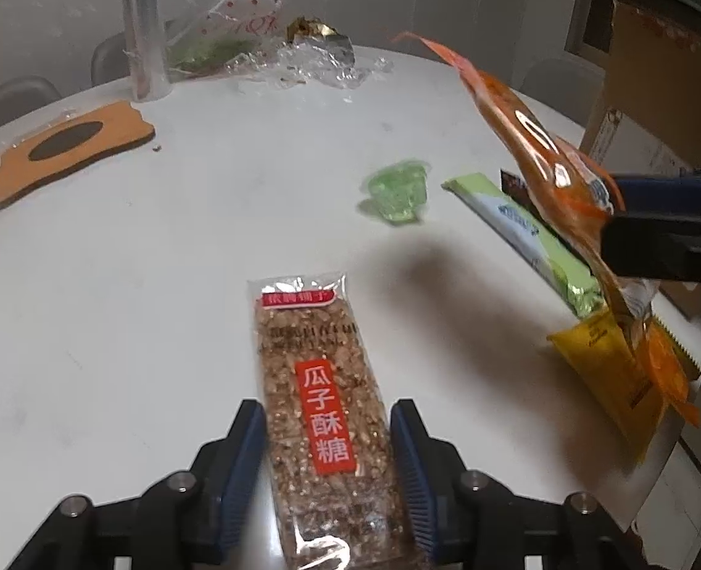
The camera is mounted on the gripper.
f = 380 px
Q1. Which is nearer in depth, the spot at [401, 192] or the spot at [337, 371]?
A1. The spot at [337, 371]

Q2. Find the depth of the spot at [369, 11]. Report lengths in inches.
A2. 43.8 inches

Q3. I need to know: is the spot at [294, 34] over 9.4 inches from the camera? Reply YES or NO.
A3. YES

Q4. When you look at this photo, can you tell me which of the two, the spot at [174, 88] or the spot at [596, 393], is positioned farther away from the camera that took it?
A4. The spot at [174, 88]

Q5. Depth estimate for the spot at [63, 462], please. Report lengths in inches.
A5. 4.2 inches

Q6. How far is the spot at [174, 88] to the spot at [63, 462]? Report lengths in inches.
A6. 20.1 inches

